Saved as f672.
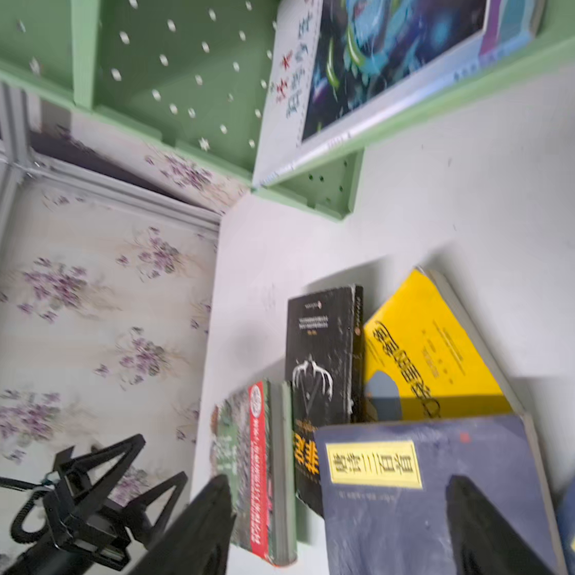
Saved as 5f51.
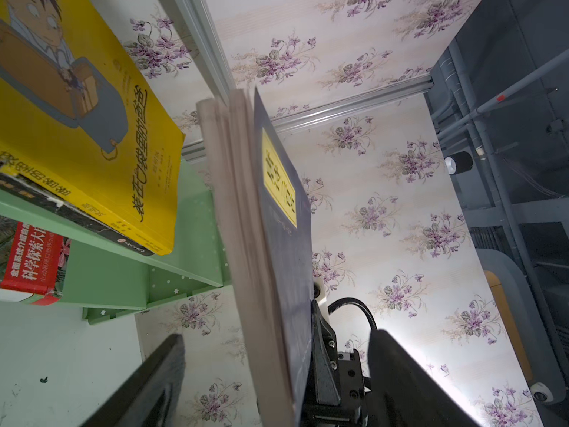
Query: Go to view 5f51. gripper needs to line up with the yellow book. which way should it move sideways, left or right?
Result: Left.
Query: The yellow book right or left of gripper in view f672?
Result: Right.
